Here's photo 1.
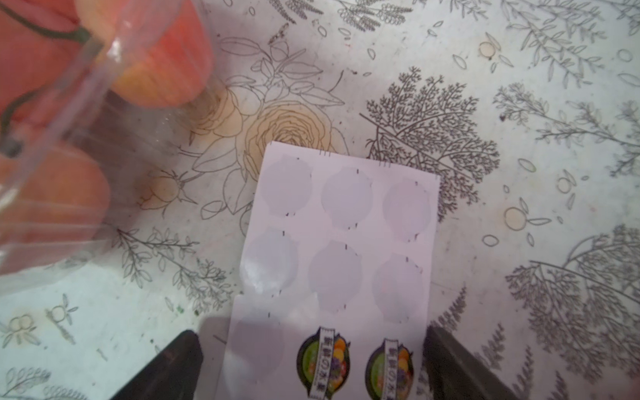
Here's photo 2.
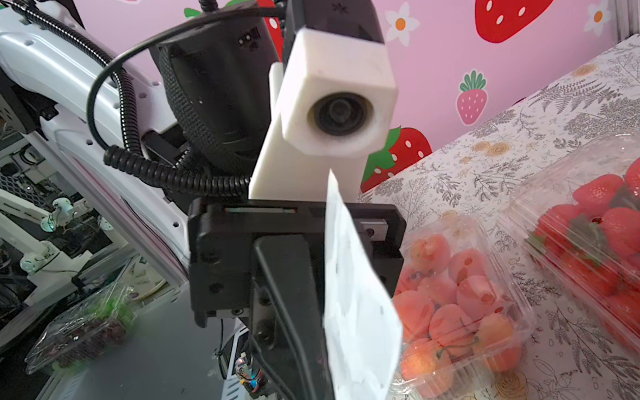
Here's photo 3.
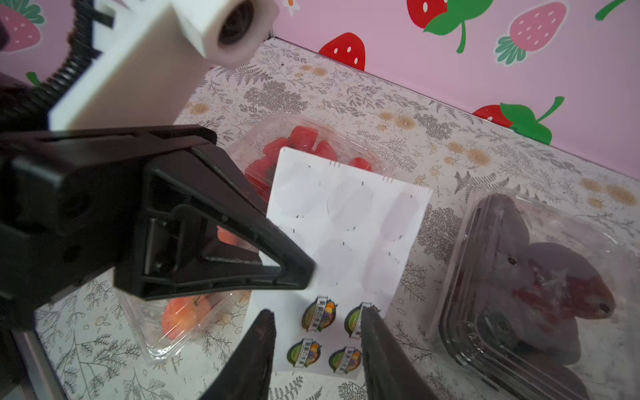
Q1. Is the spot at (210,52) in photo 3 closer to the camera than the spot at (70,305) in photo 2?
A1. yes

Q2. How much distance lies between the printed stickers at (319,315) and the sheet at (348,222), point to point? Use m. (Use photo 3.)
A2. 0.050 metres

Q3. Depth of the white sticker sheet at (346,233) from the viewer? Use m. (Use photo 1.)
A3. 0.106 metres

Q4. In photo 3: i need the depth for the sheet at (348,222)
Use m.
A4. 0.106 metres

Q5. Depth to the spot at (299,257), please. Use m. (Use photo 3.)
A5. 0.104 metres

